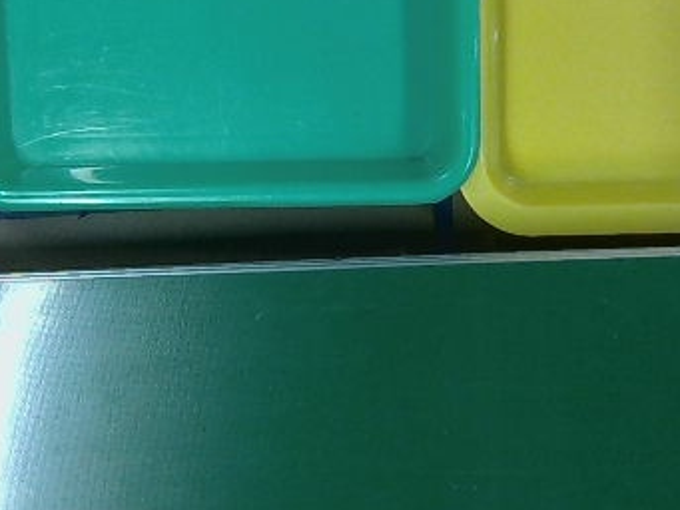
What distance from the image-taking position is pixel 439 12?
0.44 m

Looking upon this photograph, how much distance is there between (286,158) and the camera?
18.18 inches

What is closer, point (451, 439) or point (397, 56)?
point (451, 439)

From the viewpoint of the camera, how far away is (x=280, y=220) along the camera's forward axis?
470 mm

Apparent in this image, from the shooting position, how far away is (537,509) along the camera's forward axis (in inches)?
16.35

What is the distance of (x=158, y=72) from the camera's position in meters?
0.46

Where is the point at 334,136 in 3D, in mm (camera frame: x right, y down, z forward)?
(-3, -59, 460)

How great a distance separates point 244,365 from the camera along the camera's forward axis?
40.9 cm

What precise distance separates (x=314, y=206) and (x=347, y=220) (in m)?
0.04

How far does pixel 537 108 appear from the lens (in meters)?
0.46

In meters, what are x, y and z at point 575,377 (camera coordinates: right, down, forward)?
(0.103, 0.054, 0.408)

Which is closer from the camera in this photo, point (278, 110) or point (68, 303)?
point (68, 303)

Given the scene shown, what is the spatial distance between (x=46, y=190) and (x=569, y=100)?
0.853 feet

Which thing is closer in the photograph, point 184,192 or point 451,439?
point 451,439

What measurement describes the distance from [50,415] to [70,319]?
4.4 centimetres

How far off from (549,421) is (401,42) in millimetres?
193

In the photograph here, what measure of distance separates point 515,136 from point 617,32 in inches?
2.78

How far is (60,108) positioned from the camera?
461mm

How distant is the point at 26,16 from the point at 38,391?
0.18m

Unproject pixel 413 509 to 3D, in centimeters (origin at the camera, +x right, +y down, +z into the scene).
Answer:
(3.3, 11.3, 41.6)

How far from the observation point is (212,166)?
462 mm
